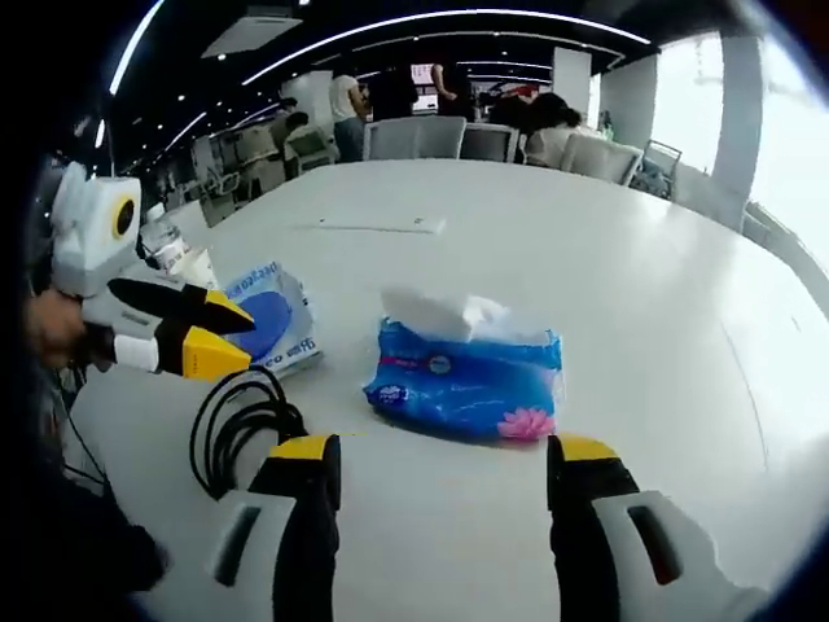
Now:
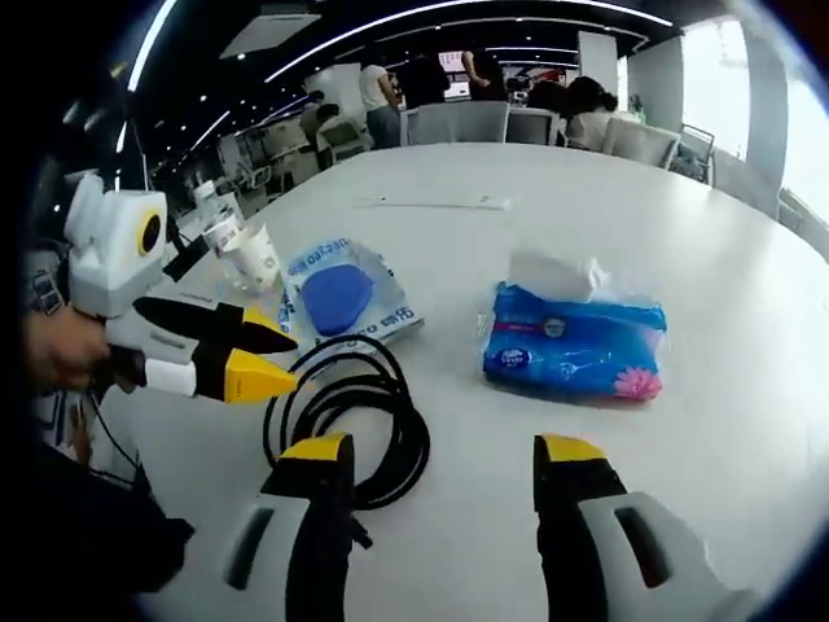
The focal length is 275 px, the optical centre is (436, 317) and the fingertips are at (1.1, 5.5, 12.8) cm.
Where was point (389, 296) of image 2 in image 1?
[300, 325]
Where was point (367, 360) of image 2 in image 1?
[265, 390]
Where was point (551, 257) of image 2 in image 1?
[426, 297]
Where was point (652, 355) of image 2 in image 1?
[548, 395]
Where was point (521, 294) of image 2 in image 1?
[403, 331]
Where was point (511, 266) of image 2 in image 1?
[385, 305]
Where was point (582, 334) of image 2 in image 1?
[467, 372]
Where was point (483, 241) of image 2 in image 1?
[404, 268]
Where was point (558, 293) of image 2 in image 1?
[438, 332]
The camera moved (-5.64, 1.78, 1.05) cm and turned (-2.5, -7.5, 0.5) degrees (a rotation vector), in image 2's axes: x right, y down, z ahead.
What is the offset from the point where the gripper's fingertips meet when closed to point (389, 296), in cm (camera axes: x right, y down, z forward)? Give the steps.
In image 1: (300, 325)
Lens distortion: too large to triangulate
Estimated depth ≈ 25.4 cm
Right of the camera = (x − centre x) × depth / focal length = (389 − 436) × 25.4 / 275 = -4.3 cm
Down from the camera = (y − centre y) × depth / focal length = (296 − 317) × 25.4 / 275 = -1.9 cm
Offset = (right, down, depth) − fingertips = (-4.3, -1.9, 25.4) − (1.1, 5.5, 12.8) = (-5.4, -7.4, 12.6) cm
Between the fingers? no
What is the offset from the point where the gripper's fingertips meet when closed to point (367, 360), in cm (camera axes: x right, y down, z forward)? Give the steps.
In image 1: (265, 390)
Lens distortion: too large to triangulate
Estimated depth ≈ 20.4 cm
Right of the camera ≈ -5.3 cm
Down from the camera ≈ 3.4 cm
Offset = (right, down, depth) − fingertips = (-5.3, 3.4, 20.4) − (1.1, 5.5, 12.8) = (-6.4, -2.1, 7.6) cm
Between the fingers? no
